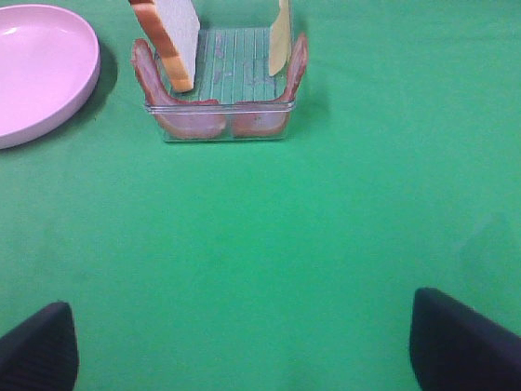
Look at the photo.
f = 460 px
To be in line with the bread at [168, 22], the fingertips should slide five centimetres to the left.
Ignoring sideways offset, the bread at [168, 22] is ahead of the fingertips along the approach axis by thirty-six centimetres.
In the gripper frame, the vertical correction needed to align with the bread at [168, 22] is eight centimetres up.
